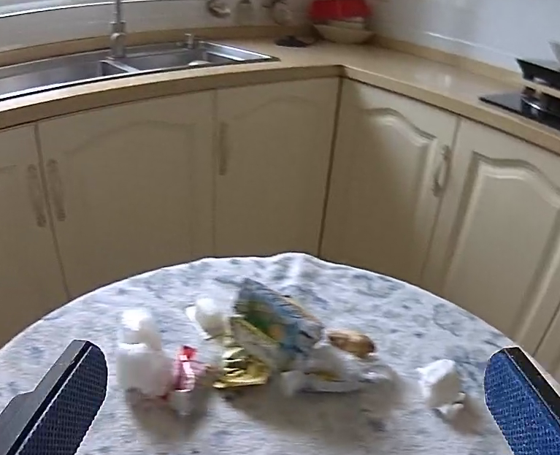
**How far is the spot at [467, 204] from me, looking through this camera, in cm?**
111.2 cm

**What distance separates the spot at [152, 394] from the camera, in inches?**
13.9 in

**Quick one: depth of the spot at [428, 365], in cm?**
39.7 cm

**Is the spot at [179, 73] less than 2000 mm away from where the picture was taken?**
Yes

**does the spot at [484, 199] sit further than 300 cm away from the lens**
No

